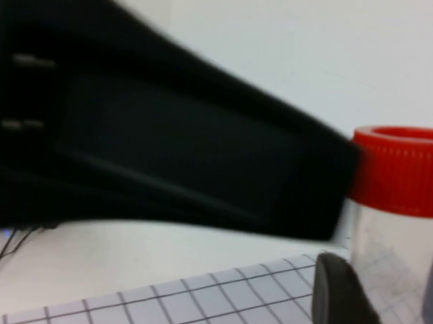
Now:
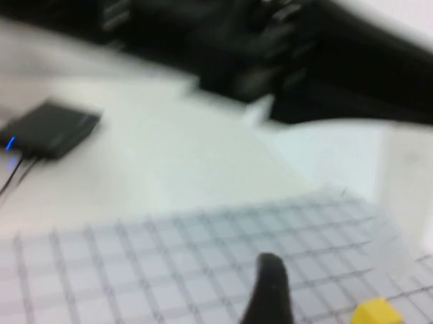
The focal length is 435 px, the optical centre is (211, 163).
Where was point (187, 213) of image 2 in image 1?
[197, 276]
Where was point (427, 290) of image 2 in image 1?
out of view
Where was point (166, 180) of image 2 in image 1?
[172, 240]
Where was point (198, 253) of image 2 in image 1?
[212, 322]
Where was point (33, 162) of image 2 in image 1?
[27, 229]
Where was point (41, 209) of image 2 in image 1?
[34, 281]
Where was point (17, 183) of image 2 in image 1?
[9, 253]
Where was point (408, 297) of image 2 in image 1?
out of view
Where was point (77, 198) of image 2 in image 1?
[75, 266]
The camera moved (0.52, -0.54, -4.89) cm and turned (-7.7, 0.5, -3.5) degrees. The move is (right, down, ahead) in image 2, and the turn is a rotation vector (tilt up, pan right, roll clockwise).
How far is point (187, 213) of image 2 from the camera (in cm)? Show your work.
Match in image 1: (197, 276)
Lens distortion: small
With the camera's turn undone = (197, 276) rotated by (7.7, -0.5, 3.5) degrees = (189, 214)
Disparity in x = 189 − 187 = 2 px, too small to triangulate
Depth ≈ 63.6 cm
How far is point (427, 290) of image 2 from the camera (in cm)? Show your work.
Match in image 1: out of view, so can't triangulate
Depth ≈ 54.9 cm
